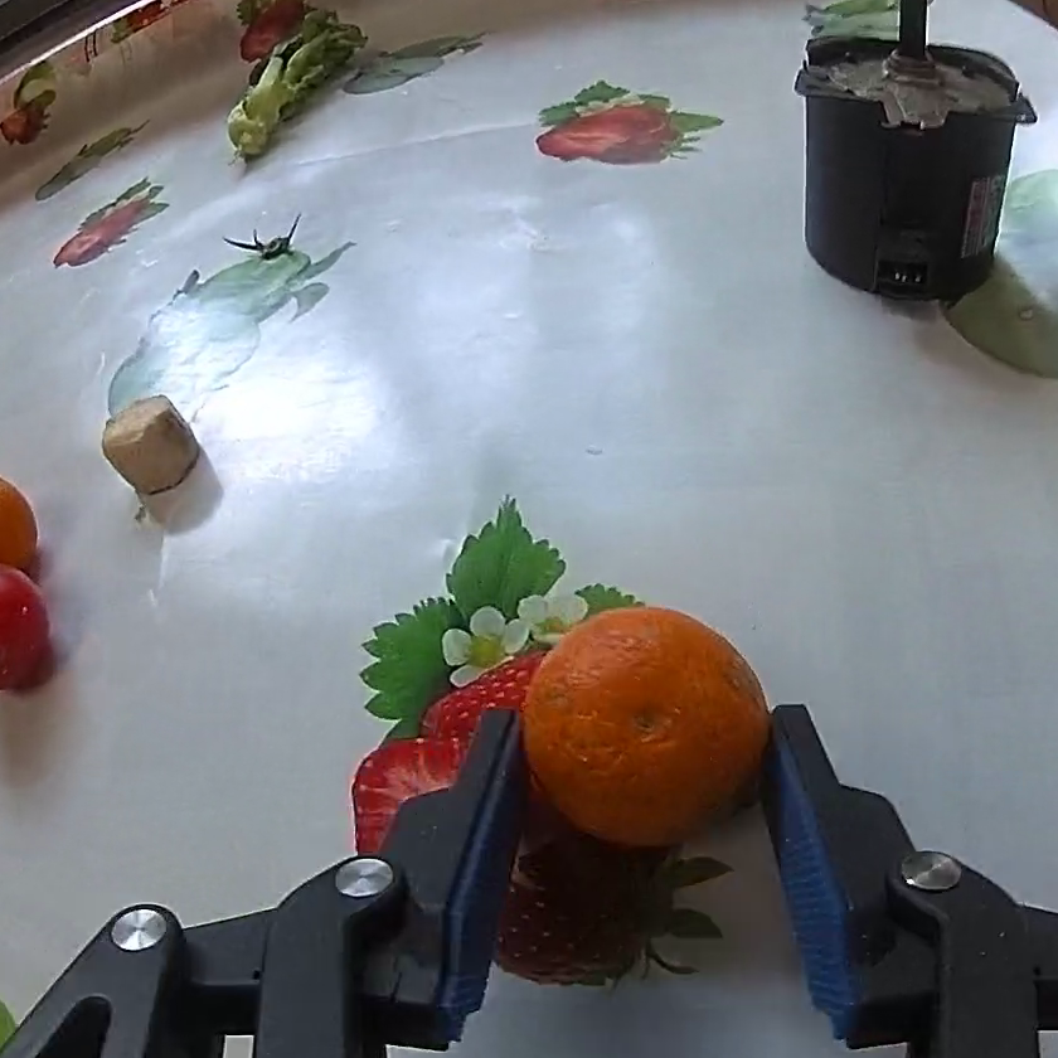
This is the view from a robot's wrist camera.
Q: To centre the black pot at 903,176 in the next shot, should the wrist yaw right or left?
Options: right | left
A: right
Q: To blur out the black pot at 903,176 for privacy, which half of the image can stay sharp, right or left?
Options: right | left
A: left
